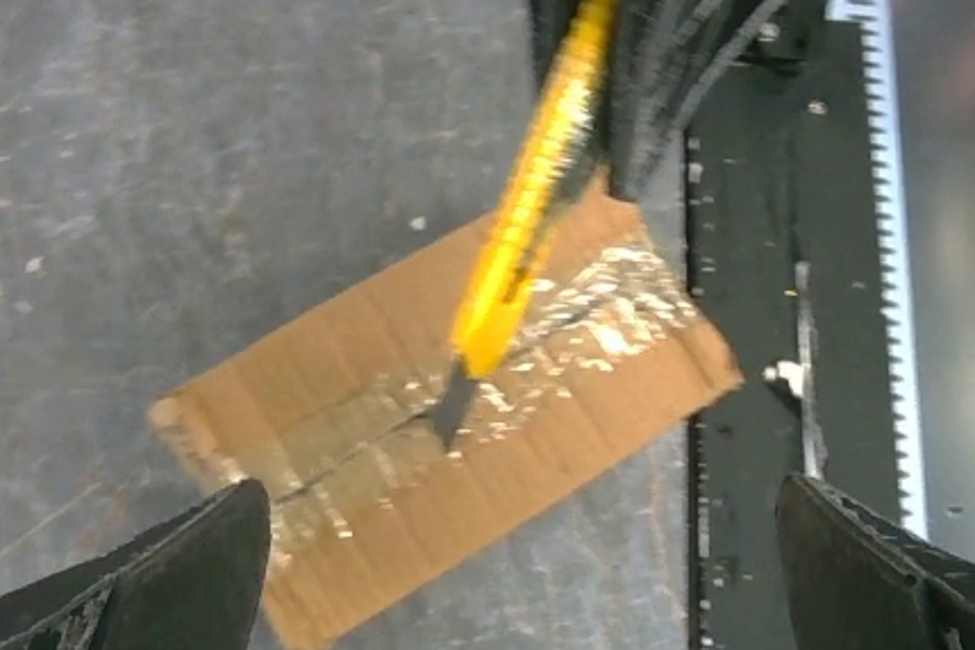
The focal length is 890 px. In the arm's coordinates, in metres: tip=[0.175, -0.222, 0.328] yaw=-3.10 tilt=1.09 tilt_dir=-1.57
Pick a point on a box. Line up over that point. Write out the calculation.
Box: pixel (312, 412)
Spot straight below the gripper: (490, 548)
Gap right in the picture ~ -0.067 m
Gap up in the picture ~ 0.051 m
Picture right, in the arm's axes = (cos(yaw), sin(yaw)) = (cos(-3.10), sin(-3.10)) = (-0.999, -0.042)
Picture up, in the arm's axes = (-sin(yaw), cos(yaw)) = (0.042, -0.999)
Move = gap right * picture right + gap up * picture up = -0.067 * (-0.999, -0.042) + 0.051 * (0.042, -0.999) = (0.069, -0.048) m
Target = tip + move = (0.175, -0.222) + (0.069, -0.048) = (0.244, -0.270) m
Length of the move = sqrt(0.069**2 + (-0.048)**2) = 0.084 m
Lined up already (within 0.02 m)? 0.084 >= 0.02, so no
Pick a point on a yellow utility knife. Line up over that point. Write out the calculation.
Yellow utility knife: pixel (553, 171)
Spot straight below the gripper: (490, 548)
Gap right in the picture ~ 0.009 m
Gap up in the picture ~ 0.073 m
Picture right, in the arm's axes = (cos(yaw), sin(yaw)) = (cos(-3.10), sin(-3.10)) = (-0.999, -0.042)
Picture up, in the arm's axes = (-sin(yaw), cos(yaw)) = (0.042, -0.999)
Move = gap right * picture right + gap up * picture up = 0.009 * (-0.999, -0.042) + 0.073 * (0.042, -0.999) = (-0.006, -0.073) m
Target = tip + move = (0.175, -0.222) + (-0.006, -0.073) = (0.169, -0.295) m
Length of the move = sqrt((-0.006)**2 + (-0.073)**2) = 0.073 m
Lined up already (within 0.02 m)? 0.073 >= 0.02, so no
